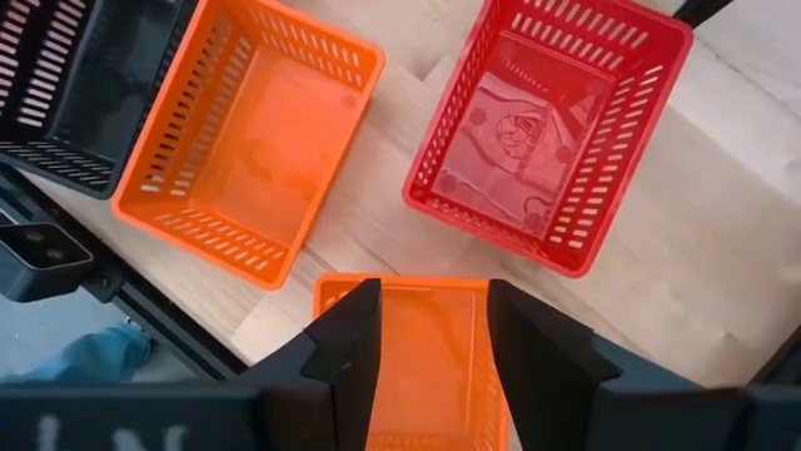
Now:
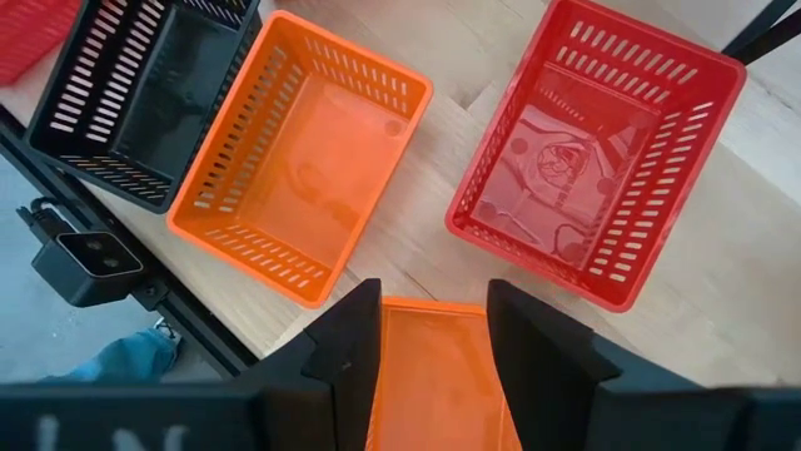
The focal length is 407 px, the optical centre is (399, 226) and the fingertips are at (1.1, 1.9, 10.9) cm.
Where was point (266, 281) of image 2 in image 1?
[222, 265]
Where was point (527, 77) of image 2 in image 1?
[480, 44]
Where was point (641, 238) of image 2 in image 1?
[597, 204]
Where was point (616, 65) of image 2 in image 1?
[570, 31]
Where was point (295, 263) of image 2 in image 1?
[254, 245]
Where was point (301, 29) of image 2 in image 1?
out of view
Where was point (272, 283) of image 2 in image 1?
[228, 266]
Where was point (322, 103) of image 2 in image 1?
[274, 77]
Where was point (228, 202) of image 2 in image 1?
[179, 185]
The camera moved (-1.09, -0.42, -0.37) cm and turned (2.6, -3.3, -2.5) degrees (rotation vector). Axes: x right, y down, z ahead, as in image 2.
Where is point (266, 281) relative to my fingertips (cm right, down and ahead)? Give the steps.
Match in image 1: (222, 265)
Lens distortion: small, but the point shifts too little to triangulate reliably
Estimated depth ~ 24.2 cm
Right of the camera = (x - centre x) * depth / focal length = (266 - 399) * 24.2 / 407 = -7.9 cm
Down from the camera = (y - centre y) * depth / focal length = (281 - 226) * 24.2 / 407 = 3.3 cm
From the fingertips = (right, down, depth) - fingertips = (-7.9, 3.3, 24.2) - (1.1, 1.9, 10.9) = (-9.0, 1.4, 13.3) cm
Between the fingers? no
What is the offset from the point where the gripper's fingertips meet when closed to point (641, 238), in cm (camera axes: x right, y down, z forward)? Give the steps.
Match in image 1: (597, 204)
Lens distortion: small, but the point shifts too little to triangulate reliably
Estimated depth ~ 23.5 cm
Right of the camera = (x - centre x) * depth / focal length = (641 - 399) * 23.5 / 407 = 14.0 cm
Down from the camera = (y - centre y) * depth / focal length = (238 - 226) * 23.5 / 407 = 0.7 cm
From the fingertips = (right, down, depth) - fingertips = (14.0, 0.7, 23.5) - (1.1, 1.9, 10.9) = (12.9, -1.2, 12.6) cm
Between the fingers? no
